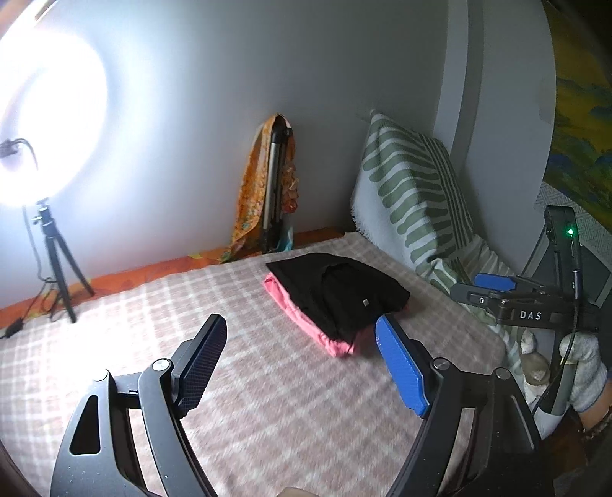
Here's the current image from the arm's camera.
If I'm looking through this camera, how far away is point column 334, row 270?
a. 16.5 inches
b. 27.4 inches
c. 10.0 inches
d. 45.4 inches
-> a
quick q: the pink garment located at column 306, row 325 under 20 inches from the cam?
a. Yes
b. No
-> a
Depth-wise, how much farther is point column 329, row 107 than point column 190, row 404?
a. 63.6 inches
b. 33.0 inches
c. 8.9 inches
d. 17.1 inches
-> d
the depth at point column 281, row 296?
a. 8.6 inches
b. 28.9 inches
c. 15.7 inches
d. 4.7 inches
-> c
Along the viewing direction, how far away is point column 113, row 312?
a. 3.4 inches
b. 6.3 inches
c. 11.5 inches
d. 1.8 inches
-> c
Check which of point column 456, row 317 and point column 190, row 132 is farther from the camera.
a. point column 456, row 317
b. point column 190, row 132
-> a
Kindly provide the distance between point column 456, row 317 and the pink garment located at column 306, row 325.
a. 5.7 inches
b. 3.7 inches
c. 8.8 inches
d. 13.4 inches
-> d
